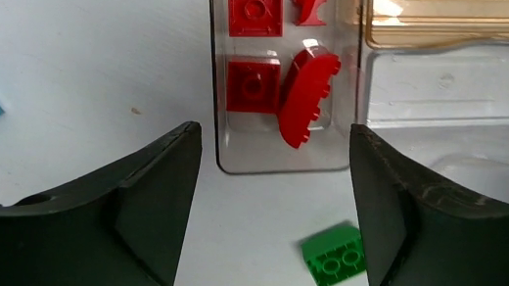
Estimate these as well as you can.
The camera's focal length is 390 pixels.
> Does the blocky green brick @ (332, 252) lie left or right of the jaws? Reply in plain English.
The side of the gripper that the blocky green brick @ (332, 252) is on is the right.
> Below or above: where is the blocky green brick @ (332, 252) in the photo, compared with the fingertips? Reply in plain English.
In the photo, the blocky green brick @ (332, 252) is below the fingertips.
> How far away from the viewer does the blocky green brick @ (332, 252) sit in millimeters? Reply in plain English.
The z-distance from the camera to the blocky green brick @ (332, 252) is 280 millimetres.
